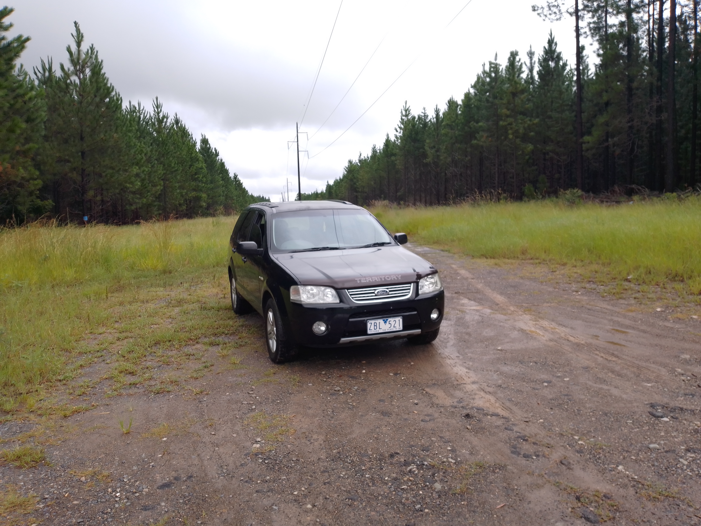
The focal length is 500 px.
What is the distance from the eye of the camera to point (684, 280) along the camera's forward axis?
8.34 m

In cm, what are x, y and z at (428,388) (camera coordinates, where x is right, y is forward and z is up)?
(69, 440, -111)

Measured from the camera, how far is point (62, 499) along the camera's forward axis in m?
2.84

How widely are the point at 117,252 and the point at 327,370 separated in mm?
9972

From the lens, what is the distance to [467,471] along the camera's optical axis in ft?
9.85

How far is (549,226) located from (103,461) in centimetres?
1327

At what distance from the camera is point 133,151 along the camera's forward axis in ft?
121

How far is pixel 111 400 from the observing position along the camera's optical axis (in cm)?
440

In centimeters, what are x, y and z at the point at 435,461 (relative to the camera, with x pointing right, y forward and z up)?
(53, 312, -125)

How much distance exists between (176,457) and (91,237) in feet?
36.7

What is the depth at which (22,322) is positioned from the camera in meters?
6.70

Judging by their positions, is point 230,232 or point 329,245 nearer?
point 329,245

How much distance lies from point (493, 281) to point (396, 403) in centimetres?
623

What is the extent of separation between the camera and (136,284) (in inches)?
416

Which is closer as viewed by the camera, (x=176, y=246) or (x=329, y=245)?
(x=329, y=245)

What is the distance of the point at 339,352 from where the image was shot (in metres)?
5.54

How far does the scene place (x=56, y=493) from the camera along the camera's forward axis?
9.56 ft

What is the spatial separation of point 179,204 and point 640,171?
158 ft

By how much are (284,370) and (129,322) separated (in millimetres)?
3372

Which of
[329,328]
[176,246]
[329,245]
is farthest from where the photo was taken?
[176,246]

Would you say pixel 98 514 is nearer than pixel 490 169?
Yes

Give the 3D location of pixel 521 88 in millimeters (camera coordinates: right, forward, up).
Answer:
(15925, 46250, 16208)

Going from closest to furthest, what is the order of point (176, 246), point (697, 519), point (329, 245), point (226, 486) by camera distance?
point (697, 519), point (226, 486), point (329, 245), point (176, 246)
